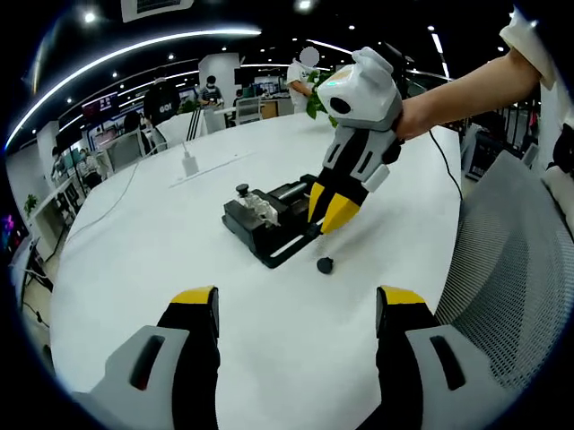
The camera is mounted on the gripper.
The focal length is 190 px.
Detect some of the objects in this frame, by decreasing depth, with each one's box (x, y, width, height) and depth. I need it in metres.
1. gray mesh chair: [236, 97, 27, 28], 2.836 m
2. green potted plant: [178, 99, 21, 15], 2.464 m
3. green potted plant: [307, 71, 31, 56], 0.698 m
4. black round knob: [236, 184, 12, 13], 0.249 m
5. black mechanical device: [222, 175, 99, 94], 0.240 m
6. black round knob: [317, 257, 17, 17], 0.204 m

